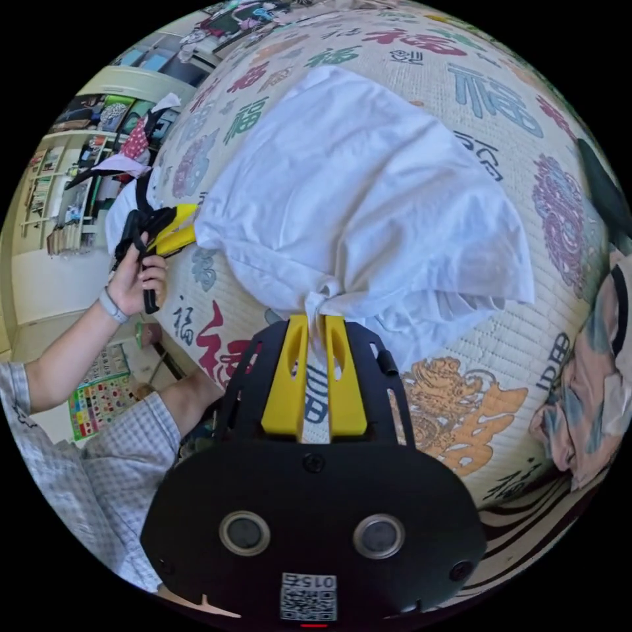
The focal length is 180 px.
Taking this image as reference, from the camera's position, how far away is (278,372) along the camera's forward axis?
7.9 centimetres

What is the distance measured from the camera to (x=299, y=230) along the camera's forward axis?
0.530ft

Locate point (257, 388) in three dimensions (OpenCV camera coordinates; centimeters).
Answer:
(-2.5, 2.8, 7.2)

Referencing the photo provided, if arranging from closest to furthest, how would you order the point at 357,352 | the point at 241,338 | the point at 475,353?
the point at 357,352
the point at 475,353
the point at 241,338

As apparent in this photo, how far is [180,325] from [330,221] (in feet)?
1.084

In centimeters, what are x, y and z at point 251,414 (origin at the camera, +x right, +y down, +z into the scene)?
(-2.5, 3.5, 6.2)

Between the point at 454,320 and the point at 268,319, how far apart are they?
181 millimetres

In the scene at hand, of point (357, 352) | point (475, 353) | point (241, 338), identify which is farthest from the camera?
point (241, 338)

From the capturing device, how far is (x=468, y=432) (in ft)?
0.415

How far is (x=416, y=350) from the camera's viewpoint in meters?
0.140

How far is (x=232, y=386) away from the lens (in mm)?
72

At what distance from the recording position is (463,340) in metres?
0.123

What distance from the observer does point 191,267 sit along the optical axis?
0.255 m

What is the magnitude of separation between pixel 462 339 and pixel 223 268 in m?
0.273

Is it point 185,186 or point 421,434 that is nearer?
point 421,434

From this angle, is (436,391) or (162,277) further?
(162,277)

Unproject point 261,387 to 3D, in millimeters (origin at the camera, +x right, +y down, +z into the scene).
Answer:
(-23, 27, 72)

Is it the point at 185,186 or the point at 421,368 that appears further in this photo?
the point at 185,186

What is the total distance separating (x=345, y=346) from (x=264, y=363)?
4.1 centimetres

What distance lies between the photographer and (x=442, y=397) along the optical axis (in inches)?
5.37

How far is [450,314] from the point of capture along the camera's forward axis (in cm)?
12.1

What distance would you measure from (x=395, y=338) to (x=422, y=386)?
0.053 meters
